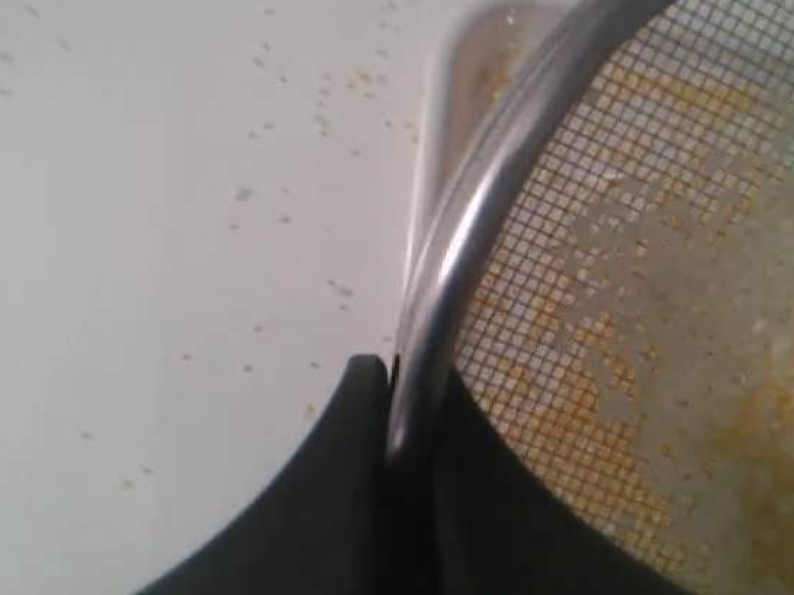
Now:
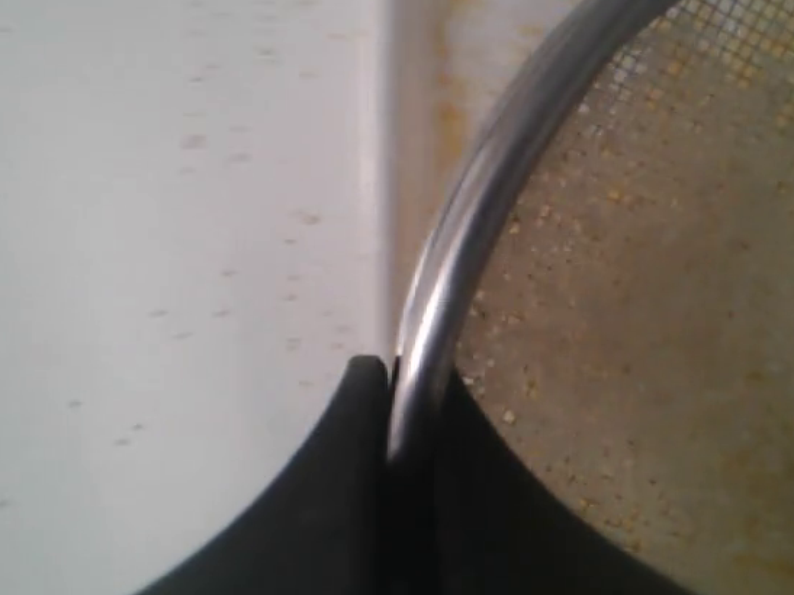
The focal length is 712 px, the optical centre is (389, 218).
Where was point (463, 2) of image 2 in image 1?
hidden
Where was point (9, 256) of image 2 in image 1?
[63, 258]
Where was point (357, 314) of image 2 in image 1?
hidden
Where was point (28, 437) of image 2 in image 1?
[30, 446]
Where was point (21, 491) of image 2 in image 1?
[6, 502]
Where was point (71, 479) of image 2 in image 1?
[63, 498]
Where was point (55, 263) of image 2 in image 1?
[108, 275]
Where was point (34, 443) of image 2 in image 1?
[34, 453]
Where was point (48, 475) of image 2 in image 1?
[40, 490]
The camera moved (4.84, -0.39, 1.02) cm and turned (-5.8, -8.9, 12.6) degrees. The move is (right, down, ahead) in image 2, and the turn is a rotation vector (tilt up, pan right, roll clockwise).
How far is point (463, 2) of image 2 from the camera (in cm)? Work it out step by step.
In image 1: hidden, so can't triangulate
Depth by eye: about 20.0 cm
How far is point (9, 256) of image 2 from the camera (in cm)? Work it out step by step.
In image 1: (63, 258)
Lens distortion: small
With the camera's turn undone = (63, 258) rotated by (5.8, 8.9, -12.6) degrees = (197, 240)
Shift in x = 197 - 9 = 188 px
Pixels from centre = 197 - 389 = -192 px
Depth = (focal length * move right - pixels from centre * move ahead) / shift = (712 * 4.84 - (-192) * 1.02) / 188 = (3446.08 - (-195.84)) / 188 = 3641.92 / 188 = 19.4 cm
